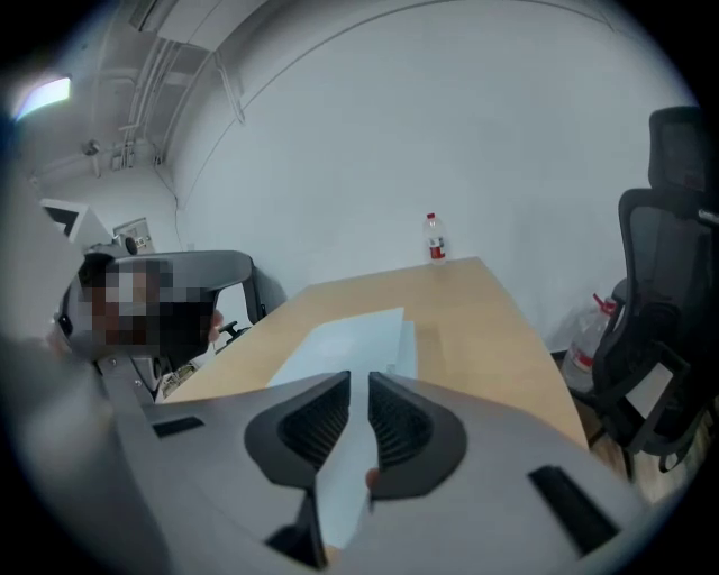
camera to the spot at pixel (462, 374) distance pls 24.0 cm
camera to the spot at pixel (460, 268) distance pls 61.7 cm
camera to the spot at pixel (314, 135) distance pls 66.6 cm
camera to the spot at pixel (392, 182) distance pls 66.8 cm
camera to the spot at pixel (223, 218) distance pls 113.8 cm
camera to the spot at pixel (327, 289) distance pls 89.5 cm
